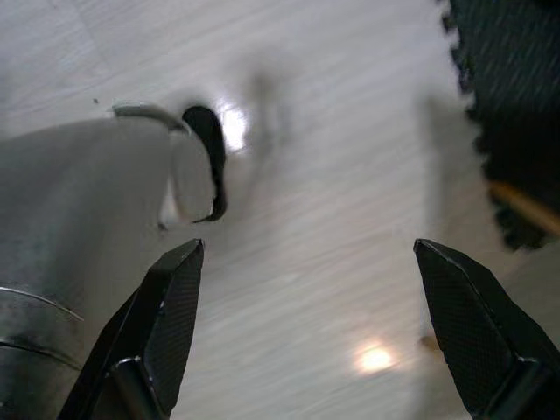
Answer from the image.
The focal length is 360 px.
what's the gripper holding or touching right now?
nothing, the jaws are open
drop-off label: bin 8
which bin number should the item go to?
It should go to bin 8.
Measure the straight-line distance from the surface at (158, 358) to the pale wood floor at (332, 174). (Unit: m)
0.582 meters.
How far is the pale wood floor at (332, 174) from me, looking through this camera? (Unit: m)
0.635 meters.
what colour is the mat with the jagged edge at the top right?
The mat is black.
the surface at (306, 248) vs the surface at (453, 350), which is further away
The surface at (306, 248).
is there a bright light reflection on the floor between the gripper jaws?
Yes, there's a bright reflection on the floor near the bottom.
